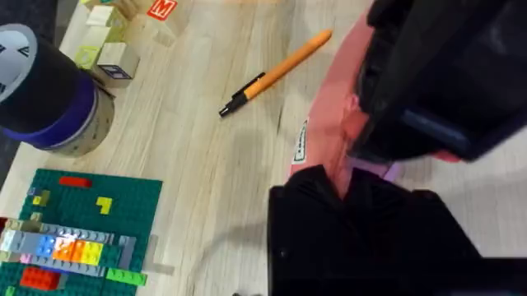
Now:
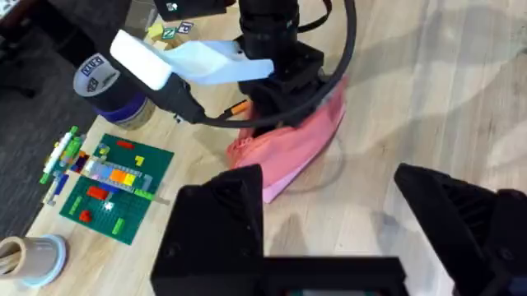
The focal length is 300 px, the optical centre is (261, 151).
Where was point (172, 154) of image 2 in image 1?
[159, 183]
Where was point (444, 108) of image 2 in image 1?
out of view
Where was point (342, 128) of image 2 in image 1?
hidden
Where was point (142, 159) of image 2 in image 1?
[108, 201]
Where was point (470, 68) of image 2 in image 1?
out of view
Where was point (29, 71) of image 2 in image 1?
out of view
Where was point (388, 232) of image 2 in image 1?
out of view
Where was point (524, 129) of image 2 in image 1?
out of view
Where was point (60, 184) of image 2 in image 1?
out of view
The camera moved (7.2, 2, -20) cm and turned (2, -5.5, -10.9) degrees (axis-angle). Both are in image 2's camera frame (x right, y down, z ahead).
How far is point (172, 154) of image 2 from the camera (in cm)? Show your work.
Same point in image 1: (159, 183)
Lens distortion: small
Corrected for the turn = (159, 183) rotated by (-2, 5.5, 10.9) degrees = (185, 176)
Parallax in y = 176 - 154 = 22 px
Pixels from centre = 176 - 151 = 25 px
Depth = (focal length · move down - pixels from centre · move ahead) / parallax = (300 · 2 - 25 · (-20)) / 22 = (600 - (-500)) / 22 = 1100 / 22 = 50.0 cm
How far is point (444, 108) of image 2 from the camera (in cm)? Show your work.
Same point in image 1: out of view, so can't triangulate
Depth ≈ 43.2 cm
